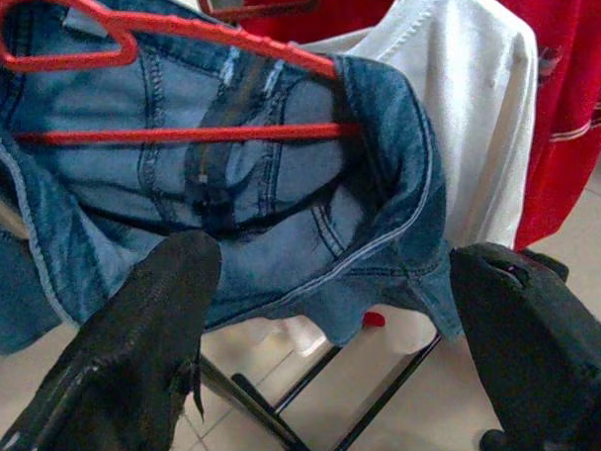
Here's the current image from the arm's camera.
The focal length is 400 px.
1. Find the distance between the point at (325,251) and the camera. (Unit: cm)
25.0 cm
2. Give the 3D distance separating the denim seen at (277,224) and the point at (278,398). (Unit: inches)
28.8 in
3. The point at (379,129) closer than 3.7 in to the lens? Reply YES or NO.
NO
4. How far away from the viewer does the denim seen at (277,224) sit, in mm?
264 mm
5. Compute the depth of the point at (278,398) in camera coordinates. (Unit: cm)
88.7 cm
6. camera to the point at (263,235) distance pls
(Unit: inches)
10.4 in
